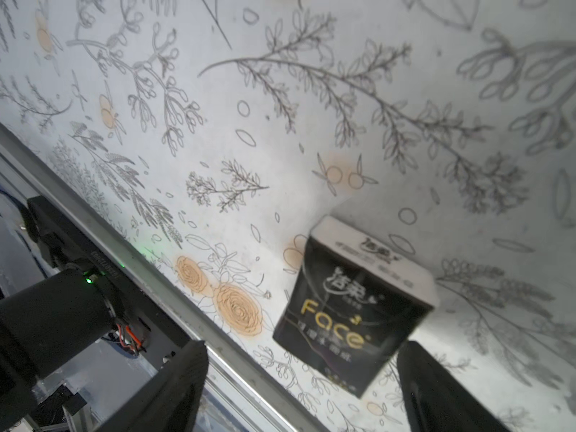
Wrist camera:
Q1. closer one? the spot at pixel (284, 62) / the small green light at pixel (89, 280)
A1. spot at pixel (284, 62)

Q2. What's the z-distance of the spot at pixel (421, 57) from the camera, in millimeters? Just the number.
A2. 71

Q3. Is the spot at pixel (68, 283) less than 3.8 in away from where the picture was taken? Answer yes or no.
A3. no

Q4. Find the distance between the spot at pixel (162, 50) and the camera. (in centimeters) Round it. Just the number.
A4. 12

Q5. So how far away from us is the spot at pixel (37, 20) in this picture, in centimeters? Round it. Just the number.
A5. 15

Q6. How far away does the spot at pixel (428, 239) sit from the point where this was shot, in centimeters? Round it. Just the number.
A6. 9

